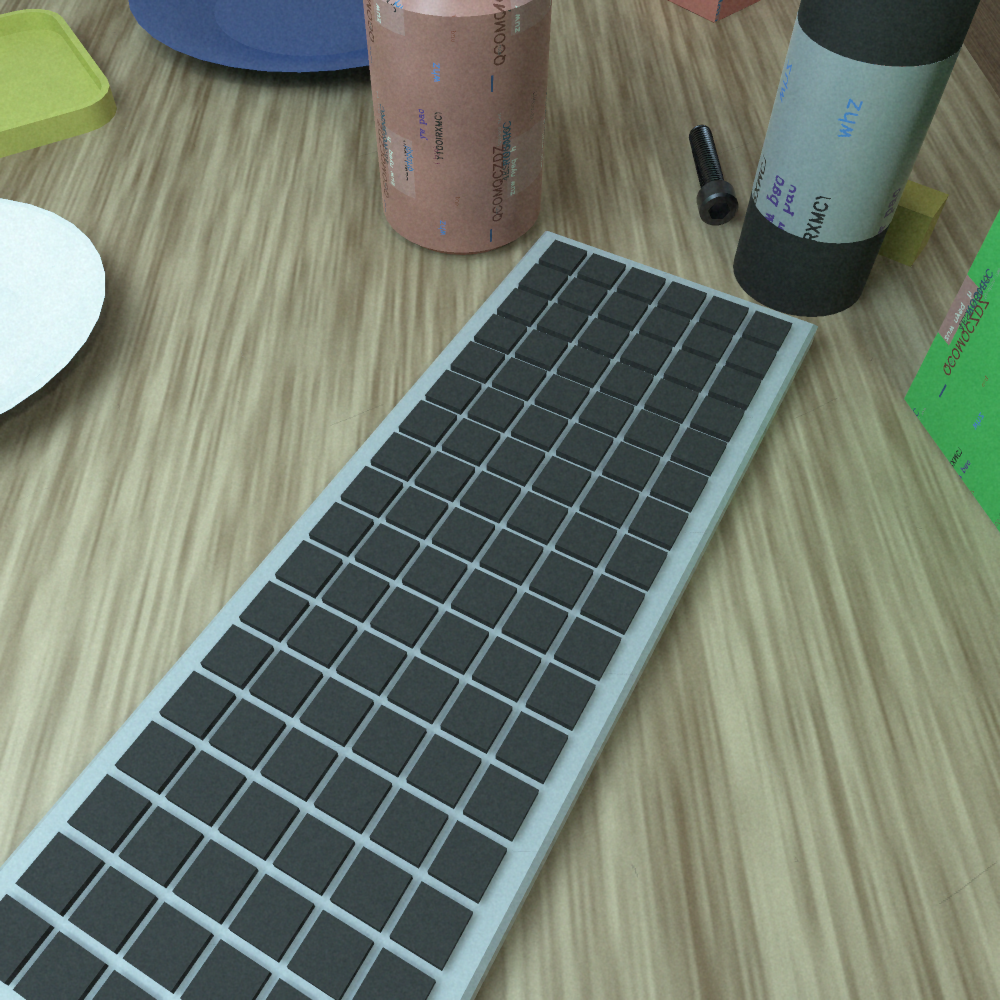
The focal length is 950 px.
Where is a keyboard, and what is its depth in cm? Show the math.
Location: (413, 663)
Edges: (274, 547), (574, 804)
Apparent size = sqrt((574 - 274)^2 + (804 - 547)^2) = 395 px
Actual size ≈ 13.2 cm
Depth = focal length * actual size / apparent size = 950 * 13.2 / 395 = 31.7 cm
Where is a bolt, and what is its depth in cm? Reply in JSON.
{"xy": [710, 178], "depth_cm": 46.3}
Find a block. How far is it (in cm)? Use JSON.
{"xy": [912, 223], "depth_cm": 43.2}
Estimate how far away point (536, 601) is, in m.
0.312
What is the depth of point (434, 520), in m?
0.331
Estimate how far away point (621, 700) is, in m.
0.295
